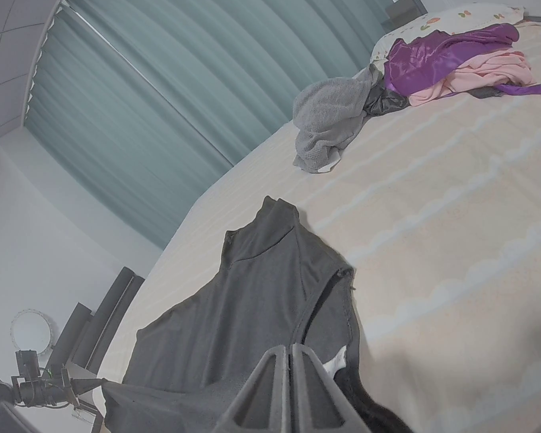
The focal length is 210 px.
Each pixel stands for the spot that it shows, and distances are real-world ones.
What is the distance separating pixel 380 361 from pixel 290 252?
6.41 inches

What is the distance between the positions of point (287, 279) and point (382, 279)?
10.4 centimetres

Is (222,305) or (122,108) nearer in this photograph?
(222,305)

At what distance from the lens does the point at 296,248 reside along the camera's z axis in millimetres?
249

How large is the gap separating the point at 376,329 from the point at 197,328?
0.267 metres

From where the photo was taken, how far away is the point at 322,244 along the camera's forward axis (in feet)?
0.703

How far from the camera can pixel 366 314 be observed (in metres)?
0.137

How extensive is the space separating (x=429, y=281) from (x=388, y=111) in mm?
367

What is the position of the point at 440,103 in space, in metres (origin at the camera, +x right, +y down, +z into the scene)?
(0.273, -0.195, 0.254)

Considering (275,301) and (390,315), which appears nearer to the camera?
(390,315)

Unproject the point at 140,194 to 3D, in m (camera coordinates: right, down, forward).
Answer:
(-1.389, -0.266, 2.015)

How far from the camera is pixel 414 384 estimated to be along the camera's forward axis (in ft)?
0.260

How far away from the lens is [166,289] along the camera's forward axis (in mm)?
564

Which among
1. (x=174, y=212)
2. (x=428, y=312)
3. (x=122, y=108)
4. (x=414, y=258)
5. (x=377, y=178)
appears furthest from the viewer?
(x=174, y=212)

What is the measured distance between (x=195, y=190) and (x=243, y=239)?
5.589 ft

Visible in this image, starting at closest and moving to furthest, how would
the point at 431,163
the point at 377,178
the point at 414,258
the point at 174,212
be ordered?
the point at 414,258 → the point at 431,163 → the point at 377,178 → the point at 174,212

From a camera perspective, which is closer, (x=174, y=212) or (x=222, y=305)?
(x=222, y=305)

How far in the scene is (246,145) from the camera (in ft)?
5.279

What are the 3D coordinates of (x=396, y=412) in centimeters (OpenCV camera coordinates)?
(7.3, 11.2, 7.3)

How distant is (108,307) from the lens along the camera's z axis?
66.29 inches

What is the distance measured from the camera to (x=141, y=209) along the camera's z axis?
213.5 cm

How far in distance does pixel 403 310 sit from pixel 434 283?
1.18 inches

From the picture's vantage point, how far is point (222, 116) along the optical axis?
4.921 ft
